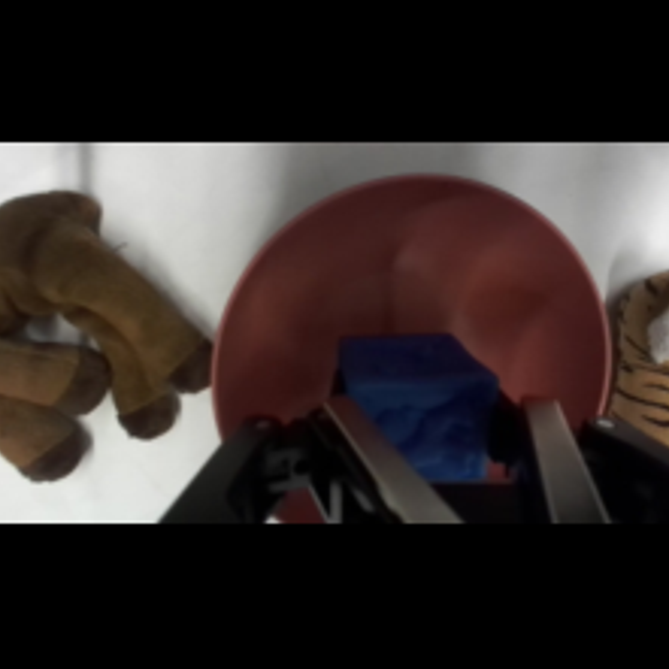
**Distance of the pink bowl seen at (452, 252) from the lens? Round it.**
7 inches

**Distance of pixel (567, 307) from the lens? Round it.**
7 inches

**Distance of pixel (619, 310) from the lens? Round it.**
9 inches

**Distance of pixel (267, 382) from the lens? Round it.**
7 inches

